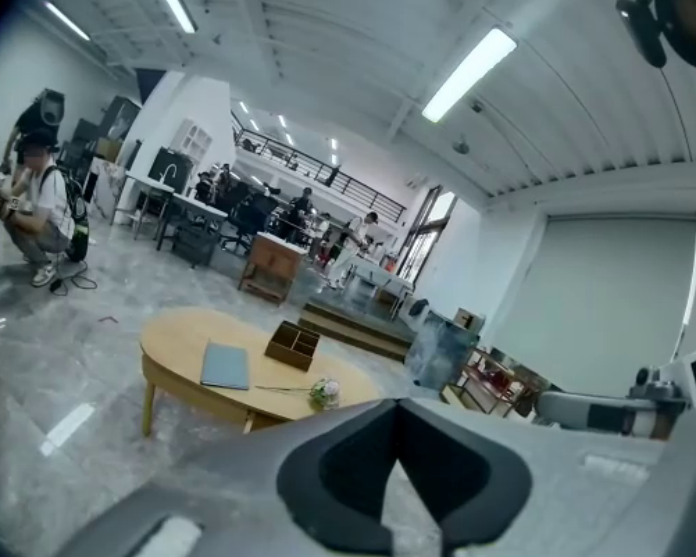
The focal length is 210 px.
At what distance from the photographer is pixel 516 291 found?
1.858 metres

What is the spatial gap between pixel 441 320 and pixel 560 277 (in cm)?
132.7

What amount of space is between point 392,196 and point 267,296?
3.749 metres

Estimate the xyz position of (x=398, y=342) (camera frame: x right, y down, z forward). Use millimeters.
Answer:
(666, 876, 2712)

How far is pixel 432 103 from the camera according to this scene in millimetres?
1424

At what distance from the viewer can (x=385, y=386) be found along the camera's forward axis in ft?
5.761

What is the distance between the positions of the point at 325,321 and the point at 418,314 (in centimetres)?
154.3

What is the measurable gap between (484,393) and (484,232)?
2192 mm

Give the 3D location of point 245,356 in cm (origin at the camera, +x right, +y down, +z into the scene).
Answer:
(-39.0, 28.1, 73.6)

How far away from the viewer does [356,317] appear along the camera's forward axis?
9.203 feet

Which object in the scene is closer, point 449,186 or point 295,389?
point 295,389

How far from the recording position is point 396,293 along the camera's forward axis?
3.844 m

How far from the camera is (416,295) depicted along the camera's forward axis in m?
3.880

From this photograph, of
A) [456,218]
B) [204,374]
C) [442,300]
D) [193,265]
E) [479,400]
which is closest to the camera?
[204,374]

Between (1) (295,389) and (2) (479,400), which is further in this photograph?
(2) (479,400)

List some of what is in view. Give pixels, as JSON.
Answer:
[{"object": "table", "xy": [192, 347]}]

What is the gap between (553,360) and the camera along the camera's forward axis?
1202mm

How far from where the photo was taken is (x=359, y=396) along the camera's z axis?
0.786 meters
